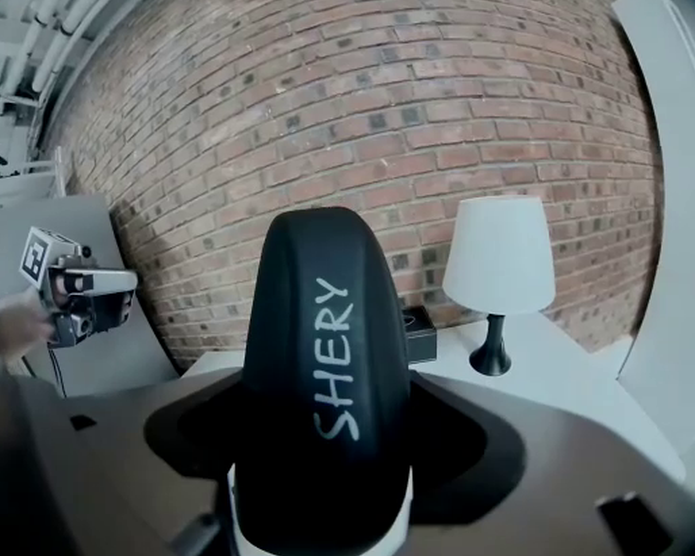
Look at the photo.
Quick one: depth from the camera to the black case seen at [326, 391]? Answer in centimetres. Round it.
roughly 7 cm
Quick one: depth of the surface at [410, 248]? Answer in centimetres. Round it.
roughly 52 cm
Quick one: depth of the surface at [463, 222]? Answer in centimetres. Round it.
roughly 33 cm
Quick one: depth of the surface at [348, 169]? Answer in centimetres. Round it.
roughly 46 cm
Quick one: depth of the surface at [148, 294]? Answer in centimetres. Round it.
roughly 67 cm
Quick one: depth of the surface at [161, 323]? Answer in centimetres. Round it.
roughly 72 cm
